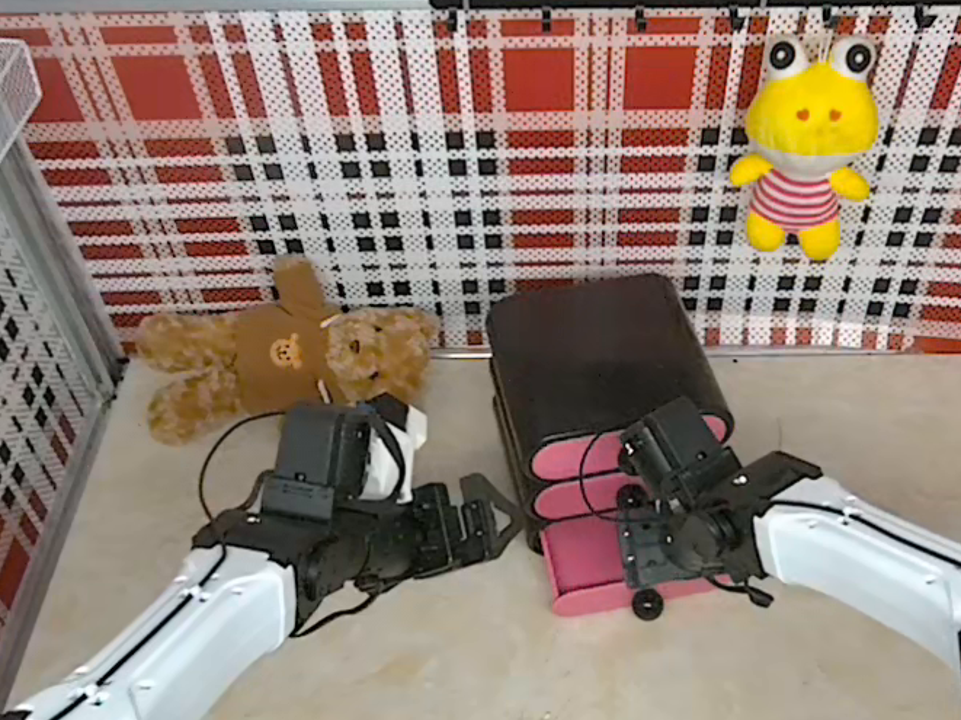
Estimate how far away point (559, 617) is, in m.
1.02
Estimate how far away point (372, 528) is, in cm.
76.5
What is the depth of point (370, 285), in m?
1.23
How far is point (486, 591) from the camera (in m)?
1.05
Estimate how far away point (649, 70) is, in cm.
100.8
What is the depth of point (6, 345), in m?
1.09
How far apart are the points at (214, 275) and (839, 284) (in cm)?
72.0
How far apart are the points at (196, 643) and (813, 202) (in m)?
0.72
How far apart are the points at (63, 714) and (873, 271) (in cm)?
98.9
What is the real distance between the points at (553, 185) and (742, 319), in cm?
29.8
